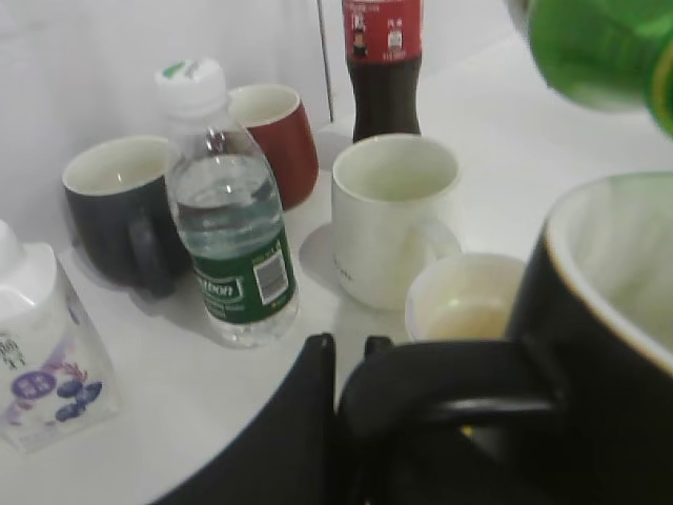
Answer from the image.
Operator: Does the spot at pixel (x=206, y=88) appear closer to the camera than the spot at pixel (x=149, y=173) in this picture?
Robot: Yes
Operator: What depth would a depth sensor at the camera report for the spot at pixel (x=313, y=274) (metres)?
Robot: Approximately 0.374 m
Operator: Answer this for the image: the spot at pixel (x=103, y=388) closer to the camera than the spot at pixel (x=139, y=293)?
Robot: Yes
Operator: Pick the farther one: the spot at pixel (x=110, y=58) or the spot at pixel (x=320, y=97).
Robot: The spot at pixel (x=320, y=97)
